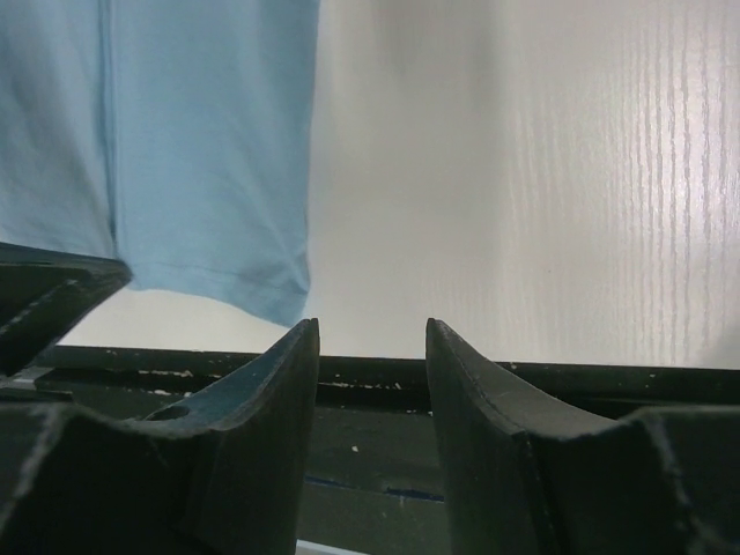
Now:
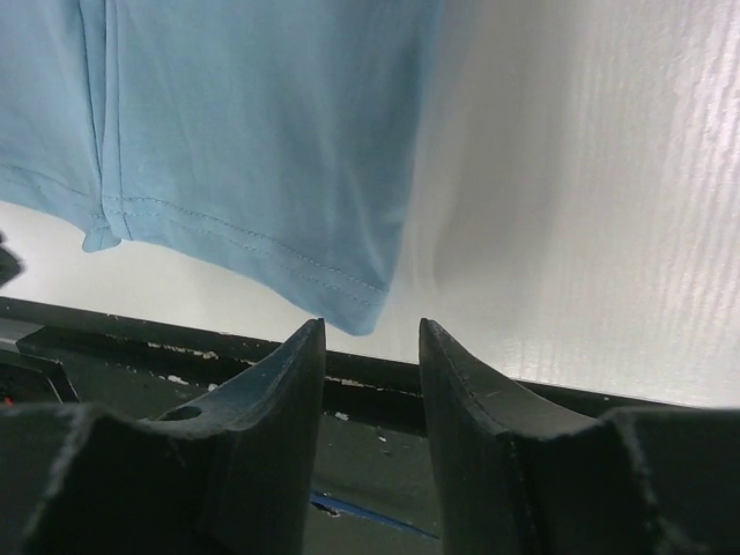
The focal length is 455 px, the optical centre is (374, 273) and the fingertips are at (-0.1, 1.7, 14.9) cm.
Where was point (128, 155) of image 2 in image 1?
[133, 238]
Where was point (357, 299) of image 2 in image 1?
[290, 304]
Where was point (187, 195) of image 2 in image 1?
[177, 256]
